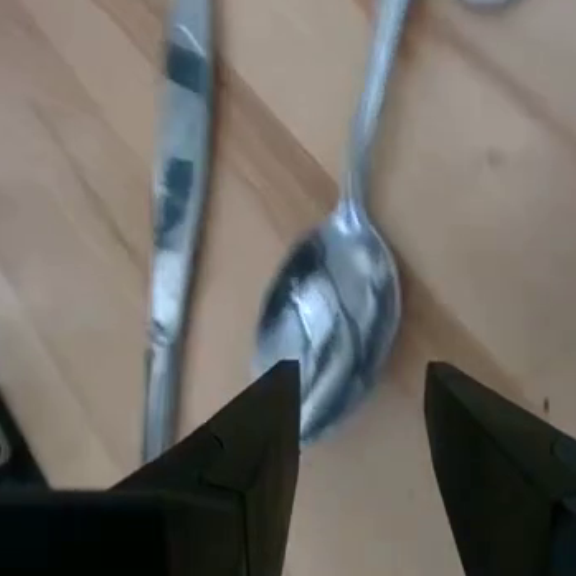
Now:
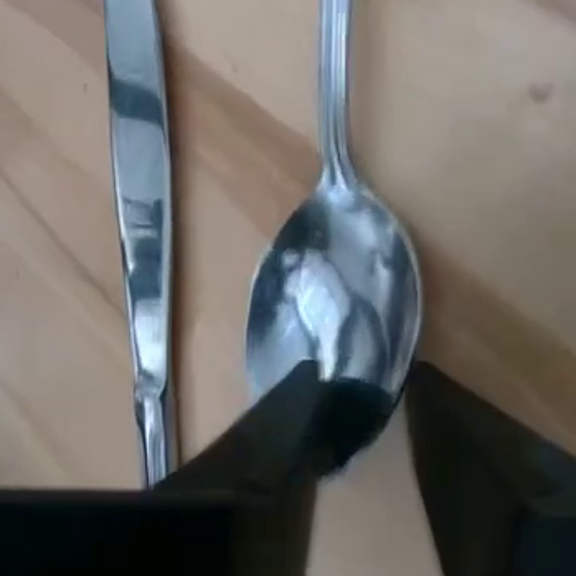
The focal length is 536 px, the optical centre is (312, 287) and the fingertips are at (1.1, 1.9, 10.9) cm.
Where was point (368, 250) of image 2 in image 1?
[363, 277]
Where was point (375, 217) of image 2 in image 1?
[374, 252]
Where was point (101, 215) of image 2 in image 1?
[142, 193]
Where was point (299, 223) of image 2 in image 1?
[312, 243]
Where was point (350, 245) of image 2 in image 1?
[350, 270]
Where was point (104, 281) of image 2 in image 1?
[136, 246]
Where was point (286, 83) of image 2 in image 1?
[319, 121]
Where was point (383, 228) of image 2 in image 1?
[378, 263]
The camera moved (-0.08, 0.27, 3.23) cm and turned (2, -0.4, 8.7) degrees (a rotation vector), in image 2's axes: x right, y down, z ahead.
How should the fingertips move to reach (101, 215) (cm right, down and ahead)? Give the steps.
In image 1: (142, 193)
Lens distortion: small
Corrected for the turn = (142, 193) rotated by (-2, 0.4, -8.7) degrees = (136, 239)
Shift in x = 136 − 101 = 35 px
Pixels from centre = 136 − 312 = -176 px
Depth = (focal length × move right − pixels from centre × move ahead) ÷ shift = (536 × (-0.08) − (-176) × 3.23) ÷ 35 = (-42.88 − (-568.48)) ÷ 35 = 525.6 ÷ 35 = 15.0 cm
Right of the camera = (x − centre x) × depth ÷ focal length = (101 − 312) × 15.0 ÷ 536 = -5.9 cm
Down from the camera = (y − centre y) × depth ÷ focal length = (215 − 287) × 15.0 ÷ 536 = -2.0 cm
From the fingertips = (right, down, depth) − fingertips = (-5.9, -2.0, 15.0) − (1.1, 1.9, 10.9) = (-7.0, -3.9, 4.1) cm
Would closing now pinch that exact spot? no
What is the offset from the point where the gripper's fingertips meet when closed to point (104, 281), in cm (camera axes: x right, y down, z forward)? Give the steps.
In image 1: (136, 246)
Lens distortion: small
Corrected for the turn = (136, 246) rotated by (-2, 0.4, -8.7) degrees = (138, 291)
Shift in x = 138 − 104 = 34 px
Pixels from centre = 138 − 312 = -174 px
Depth = (focal length × move right − pixels from centre × move ahead) ÷ shift = (536 × (-0.08) − (-174) × 3.23) ÷ 34 = (-42.88 − (-562.02)) ÷ 34 = 519.14 ÷ 34 = 15.3 cm
Right of the camera = (x − centre x) × depth ÷ focal length = (104 − 312) × 15.3 ÷ 536 = -5.9 cm
Down from the camera = (y − centre y) × depth ÷ focal length = (281 − 287) × 15.3 ÷ 536 = -0.2 cm
From the fingertips = (right, down, depth) − fingertips = (-5.9, -0.2, 15.3) − (1.1, 1.9, 10.9) = (-7.0, -2.1, 4.4) cm
Would closing now pinch that exact spot? no
